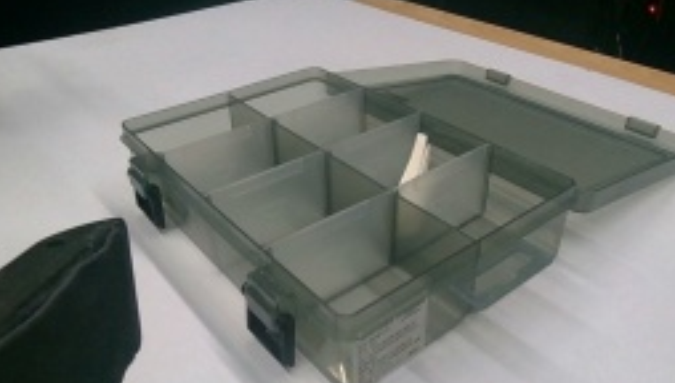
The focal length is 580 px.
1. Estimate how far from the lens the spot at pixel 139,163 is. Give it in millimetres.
Approximately 291mm
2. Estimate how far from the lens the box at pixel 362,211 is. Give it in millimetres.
Approximately 238mm
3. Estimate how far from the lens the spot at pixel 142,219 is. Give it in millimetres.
Approximately 308mm
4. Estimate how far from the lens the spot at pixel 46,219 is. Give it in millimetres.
Approximately 312mm
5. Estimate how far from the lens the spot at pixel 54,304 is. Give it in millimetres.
Approximately 69mm
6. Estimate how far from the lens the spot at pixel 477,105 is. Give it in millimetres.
Approximately 407mm
